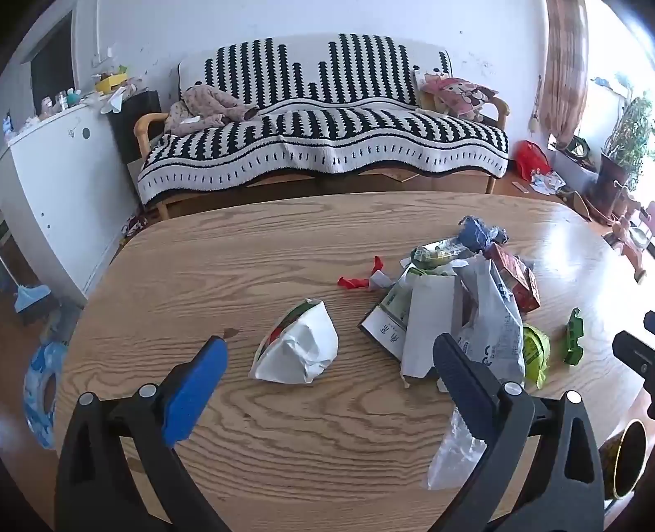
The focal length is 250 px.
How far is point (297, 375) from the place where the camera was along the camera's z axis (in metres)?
0.204

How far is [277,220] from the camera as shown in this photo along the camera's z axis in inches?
16.58

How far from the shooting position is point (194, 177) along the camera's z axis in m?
0.827

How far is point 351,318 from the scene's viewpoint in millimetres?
278

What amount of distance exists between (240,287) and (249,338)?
80 millimetres

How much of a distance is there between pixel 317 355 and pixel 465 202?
0.438 meters

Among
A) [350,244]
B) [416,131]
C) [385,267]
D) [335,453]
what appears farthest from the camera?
[416,131]

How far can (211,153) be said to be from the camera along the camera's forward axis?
79.9 centimetres

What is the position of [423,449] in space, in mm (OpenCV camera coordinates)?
(85, 162, 169)

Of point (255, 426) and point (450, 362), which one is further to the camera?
point (255, 426)

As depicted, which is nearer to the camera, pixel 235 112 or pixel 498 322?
pixel 498 322

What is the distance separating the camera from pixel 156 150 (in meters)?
0.795

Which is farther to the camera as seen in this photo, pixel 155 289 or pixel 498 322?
pixel 155 289

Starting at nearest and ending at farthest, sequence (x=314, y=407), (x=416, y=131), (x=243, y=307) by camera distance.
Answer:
(x=314, y=407), (x=243, y=307), (x=416, y=131)

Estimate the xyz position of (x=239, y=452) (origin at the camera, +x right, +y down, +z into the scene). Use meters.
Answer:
(-0.079, 0.168, 0.172)

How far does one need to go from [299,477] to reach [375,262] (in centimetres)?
25.6

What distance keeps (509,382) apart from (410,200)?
0.438 metres

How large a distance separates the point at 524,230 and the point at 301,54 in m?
1.343

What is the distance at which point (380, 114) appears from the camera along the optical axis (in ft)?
2.936

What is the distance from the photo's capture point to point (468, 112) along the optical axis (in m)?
0.932

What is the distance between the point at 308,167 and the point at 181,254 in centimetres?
62.5

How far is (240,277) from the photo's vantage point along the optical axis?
329 mm

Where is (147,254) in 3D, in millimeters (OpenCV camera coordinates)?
(-327, -20, 377)
